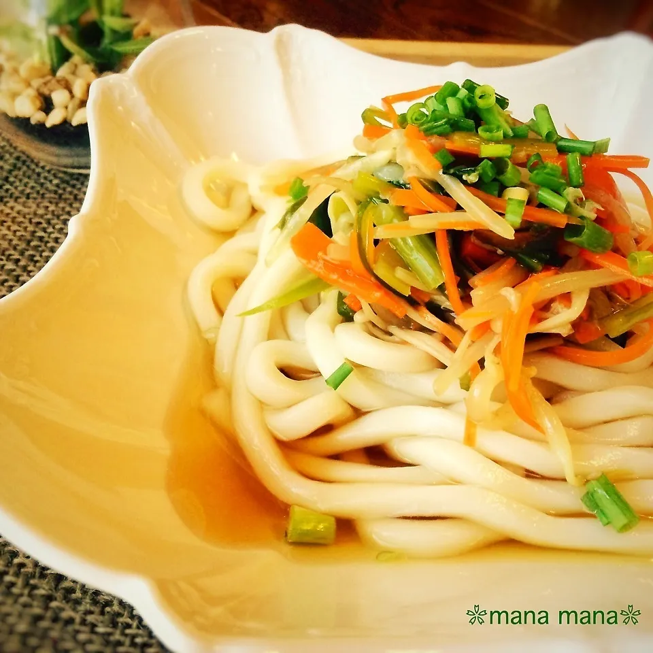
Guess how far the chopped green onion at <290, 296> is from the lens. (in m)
I'd say 0.230 meters.

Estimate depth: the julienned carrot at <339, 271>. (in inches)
Estimated at 8.6 inches.

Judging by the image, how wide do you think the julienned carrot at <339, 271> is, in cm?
It measures about 0.6 centimeters.

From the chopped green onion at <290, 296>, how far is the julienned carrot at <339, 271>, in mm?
19 millimeters or so.

